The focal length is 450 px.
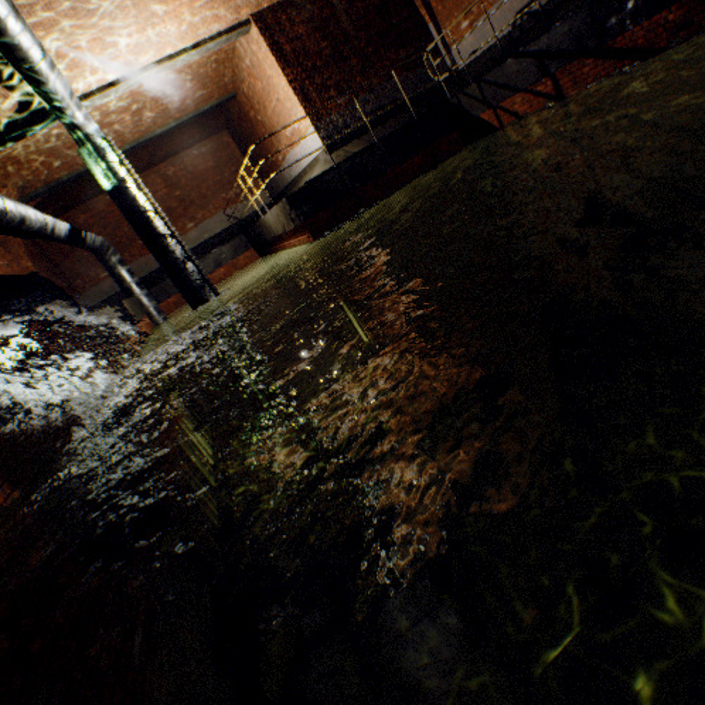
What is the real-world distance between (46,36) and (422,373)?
400 inches

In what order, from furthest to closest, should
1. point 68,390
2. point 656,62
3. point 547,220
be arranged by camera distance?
point 547,220 > point 656,62 > point 68,390

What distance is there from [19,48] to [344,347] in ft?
31.6

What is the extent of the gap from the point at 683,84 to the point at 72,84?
12204 millimetres

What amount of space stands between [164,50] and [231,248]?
360 inches

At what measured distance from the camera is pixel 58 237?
9.98 metres

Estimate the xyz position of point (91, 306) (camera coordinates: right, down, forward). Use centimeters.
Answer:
(-1103, -202, 1966)

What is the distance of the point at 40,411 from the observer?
18.3 ft

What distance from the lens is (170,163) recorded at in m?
20.1

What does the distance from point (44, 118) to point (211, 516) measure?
32.0ft

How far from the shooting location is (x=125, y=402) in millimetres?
7888

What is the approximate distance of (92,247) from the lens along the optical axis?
13203 mm

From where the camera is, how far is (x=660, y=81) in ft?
22.0

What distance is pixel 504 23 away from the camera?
10.8m

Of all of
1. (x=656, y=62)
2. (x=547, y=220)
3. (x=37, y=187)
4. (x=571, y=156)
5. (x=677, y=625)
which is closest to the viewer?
(x=677, y=625)

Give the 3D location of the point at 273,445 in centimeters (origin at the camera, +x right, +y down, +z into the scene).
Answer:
(-192, 227, 1162)

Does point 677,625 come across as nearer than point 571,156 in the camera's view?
Yes

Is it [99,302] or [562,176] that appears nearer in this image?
[562,176]

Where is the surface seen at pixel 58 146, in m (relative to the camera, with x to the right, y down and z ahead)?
(-8.70, -6.15, 13.39)

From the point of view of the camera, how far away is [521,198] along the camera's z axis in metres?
11.1

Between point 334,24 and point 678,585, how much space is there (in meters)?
14.1

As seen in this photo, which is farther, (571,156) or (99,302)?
(99,302)

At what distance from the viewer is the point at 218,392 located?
56.5 ft
